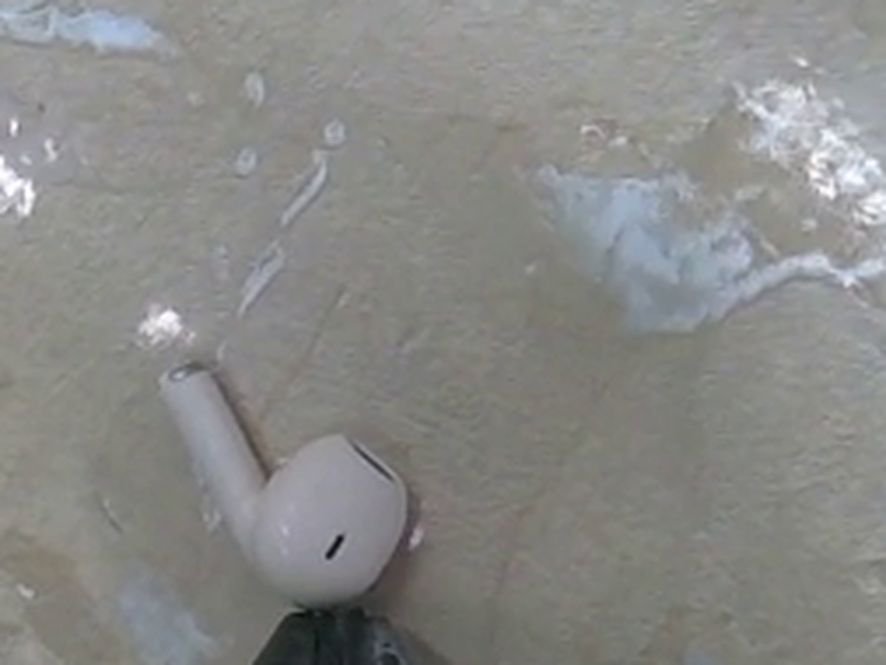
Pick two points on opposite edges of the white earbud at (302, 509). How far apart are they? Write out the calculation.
Real size ≈ 2.6 cm
Endpoints: (187, 440), (388, 561)
Apparent size = √((388 − 187)² + (561 − 440)²) = 235 px
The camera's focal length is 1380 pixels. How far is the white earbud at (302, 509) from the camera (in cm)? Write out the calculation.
Distance from the camera = focal length × real size / apparent size = 1380 × 2.6 / 235 = 15.3 cm
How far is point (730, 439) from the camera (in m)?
0.142
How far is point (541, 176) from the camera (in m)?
0.143
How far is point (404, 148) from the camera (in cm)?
14.6
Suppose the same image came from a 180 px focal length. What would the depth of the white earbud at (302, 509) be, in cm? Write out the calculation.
Distance from the camera = focal length × real size / apparent size = 180 × 2.6 / 235 = 2.0 cm
